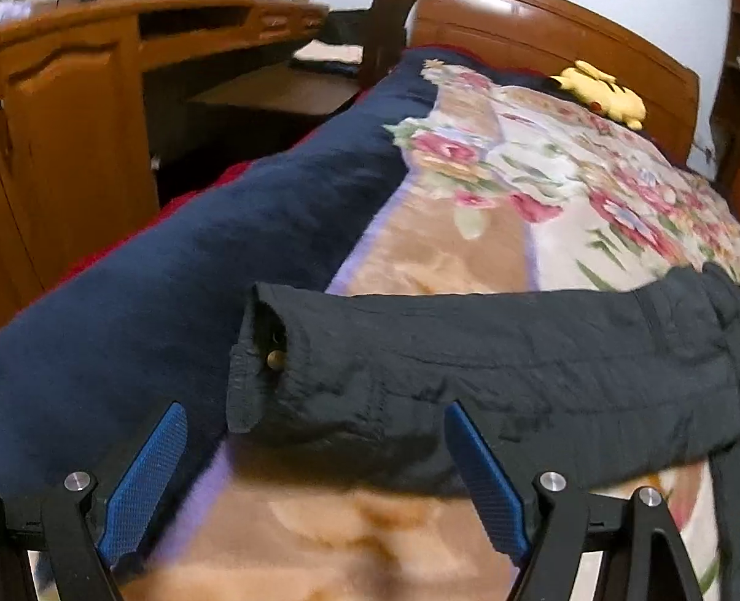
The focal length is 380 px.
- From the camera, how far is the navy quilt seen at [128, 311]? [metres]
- ~0.169 m
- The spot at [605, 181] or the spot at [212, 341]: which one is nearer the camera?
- the spot at [212, 341]
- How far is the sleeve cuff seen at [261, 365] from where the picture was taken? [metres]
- ~0.135 m
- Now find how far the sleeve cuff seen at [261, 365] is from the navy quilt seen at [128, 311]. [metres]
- ~0.095 m
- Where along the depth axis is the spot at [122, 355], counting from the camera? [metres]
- ~0.151 m
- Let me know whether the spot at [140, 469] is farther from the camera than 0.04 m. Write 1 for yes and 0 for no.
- 1
